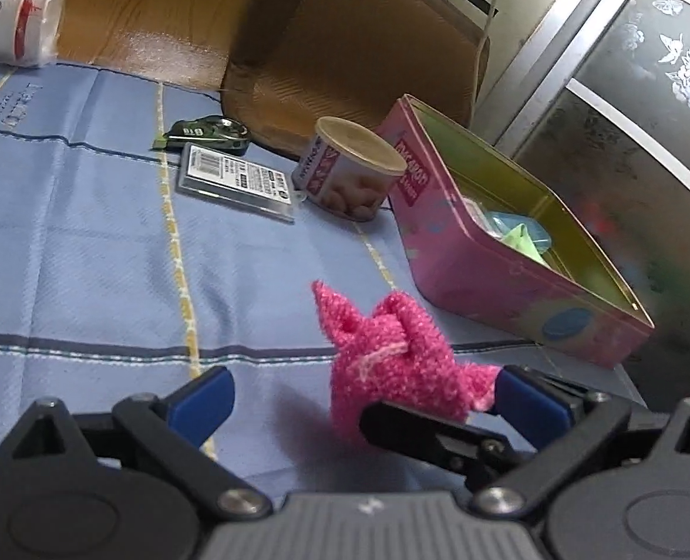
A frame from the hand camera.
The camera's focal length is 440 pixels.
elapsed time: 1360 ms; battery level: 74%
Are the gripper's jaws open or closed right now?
Open
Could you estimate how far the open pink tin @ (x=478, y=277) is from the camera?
0.312 meters
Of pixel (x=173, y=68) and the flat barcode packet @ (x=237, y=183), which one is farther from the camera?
Pixel (x=173, y=68)
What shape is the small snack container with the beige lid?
A short cylinder
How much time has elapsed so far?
The elapsed time is 1360 ms.
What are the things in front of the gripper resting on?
They are resting on a blue cloth with yellow and dark striped lines.
